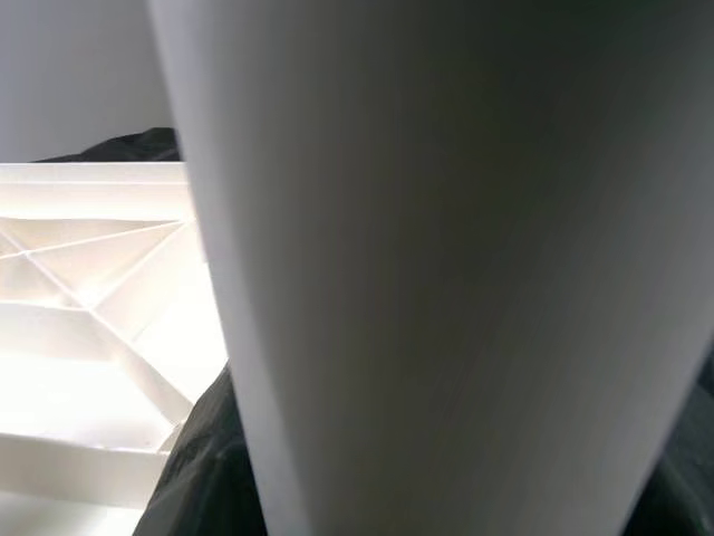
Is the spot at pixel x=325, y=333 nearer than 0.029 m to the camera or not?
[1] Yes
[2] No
[2]
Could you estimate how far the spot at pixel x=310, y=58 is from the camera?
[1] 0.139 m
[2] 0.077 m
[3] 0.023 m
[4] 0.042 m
[4]
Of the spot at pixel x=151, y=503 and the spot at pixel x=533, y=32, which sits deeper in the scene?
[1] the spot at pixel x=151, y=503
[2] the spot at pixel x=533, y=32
[1]
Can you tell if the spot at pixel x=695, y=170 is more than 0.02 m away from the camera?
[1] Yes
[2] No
[1]
